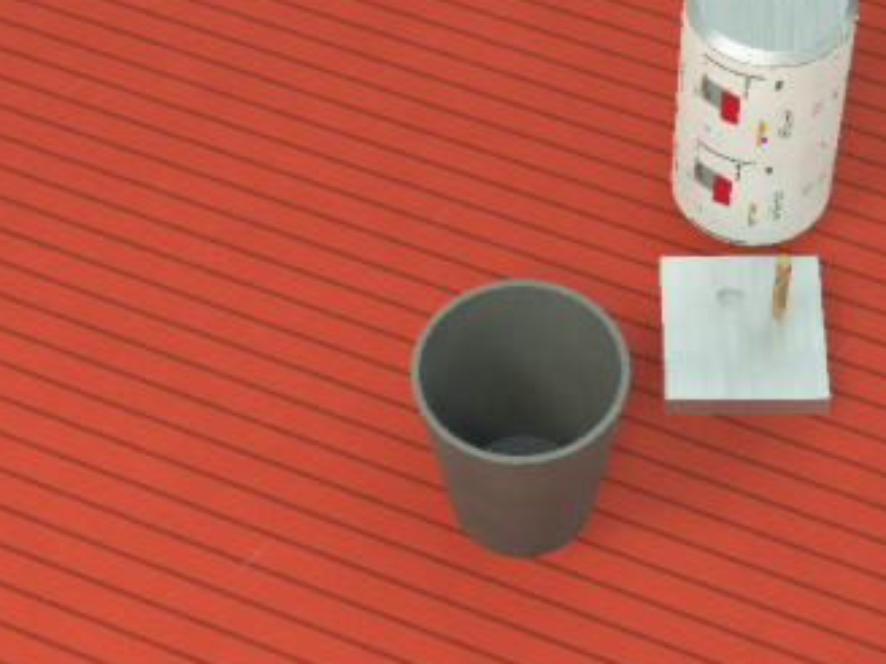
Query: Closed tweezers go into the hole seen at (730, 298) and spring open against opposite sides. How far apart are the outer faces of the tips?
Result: 11 mm
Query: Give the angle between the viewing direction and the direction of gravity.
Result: 34 degrees
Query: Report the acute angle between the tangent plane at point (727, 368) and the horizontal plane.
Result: 0 degrees
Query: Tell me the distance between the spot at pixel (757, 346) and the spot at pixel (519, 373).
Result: 102 mm
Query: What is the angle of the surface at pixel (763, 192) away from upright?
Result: 0 degrees
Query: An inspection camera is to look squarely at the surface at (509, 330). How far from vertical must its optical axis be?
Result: 82 degrees
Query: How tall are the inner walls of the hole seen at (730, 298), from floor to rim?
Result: 4 mm
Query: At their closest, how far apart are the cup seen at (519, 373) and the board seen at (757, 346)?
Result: 37 mm
